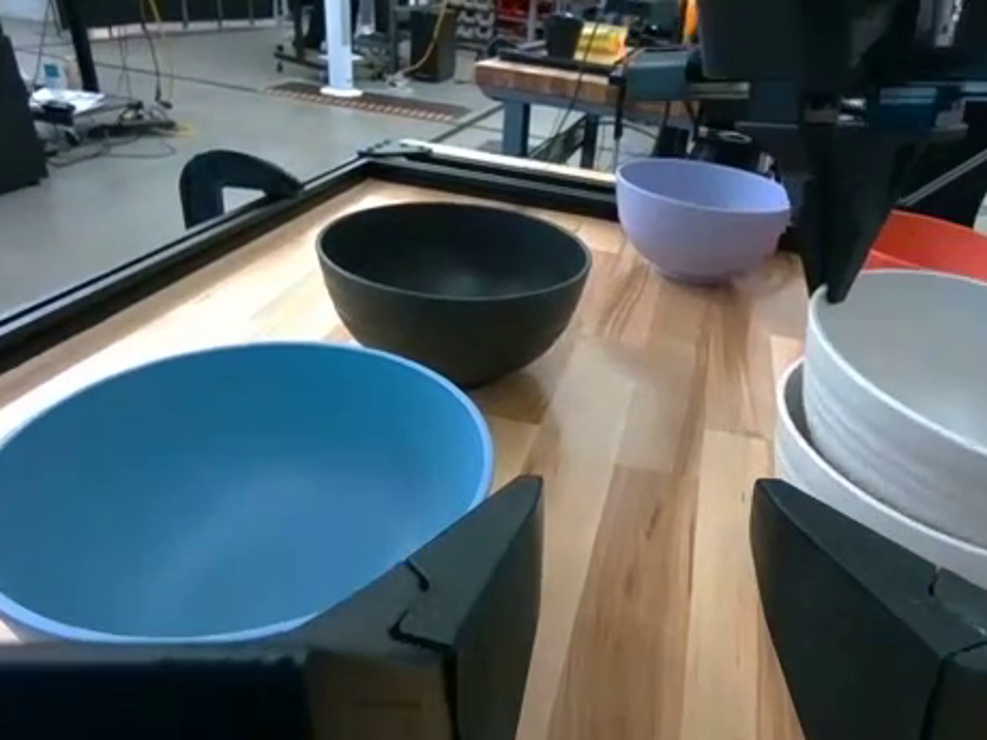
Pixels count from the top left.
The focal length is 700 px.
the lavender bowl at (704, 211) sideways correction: 0.07 m right
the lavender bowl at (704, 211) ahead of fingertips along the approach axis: 0.42 m
